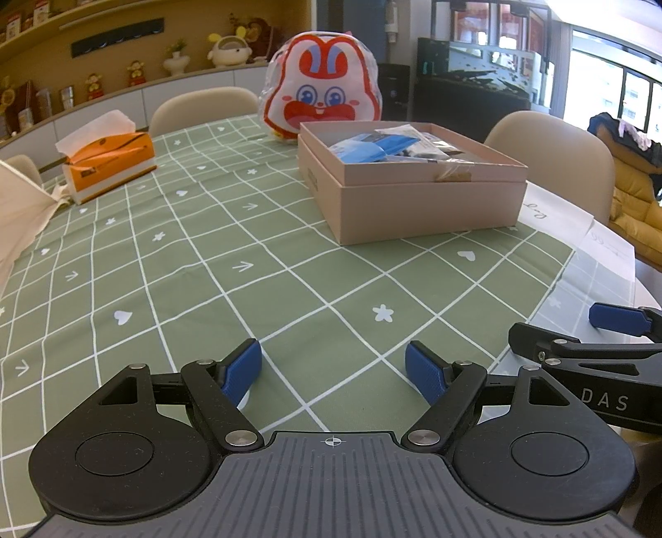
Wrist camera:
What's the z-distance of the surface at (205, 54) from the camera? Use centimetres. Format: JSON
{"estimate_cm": 115.9}
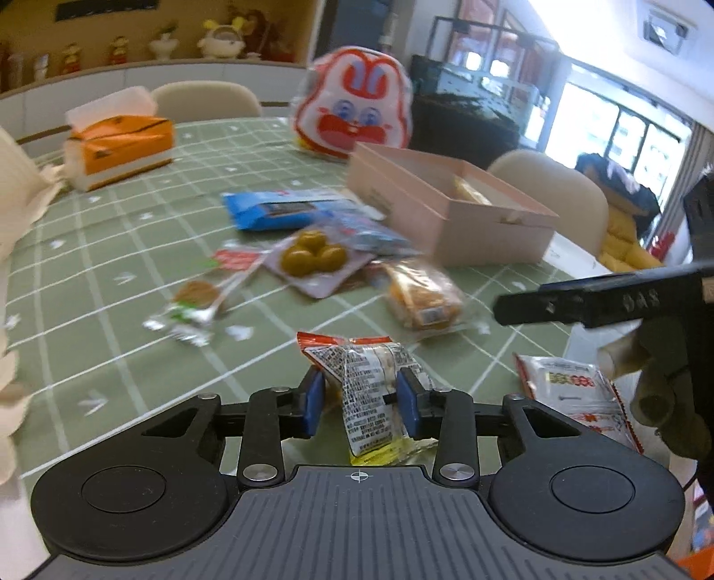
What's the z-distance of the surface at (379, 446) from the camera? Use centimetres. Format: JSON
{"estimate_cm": 12.7}
